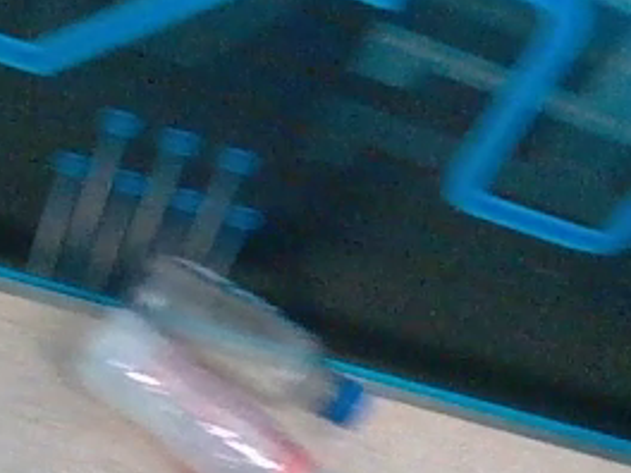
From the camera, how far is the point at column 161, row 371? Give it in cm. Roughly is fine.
51cm.
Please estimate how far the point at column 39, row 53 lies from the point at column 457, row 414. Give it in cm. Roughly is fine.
38cm.
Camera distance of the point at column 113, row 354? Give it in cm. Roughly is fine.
51cm.
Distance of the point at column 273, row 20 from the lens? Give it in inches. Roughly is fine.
20in.
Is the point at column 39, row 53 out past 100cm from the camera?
No.
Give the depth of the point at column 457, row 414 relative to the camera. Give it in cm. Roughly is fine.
68cm.
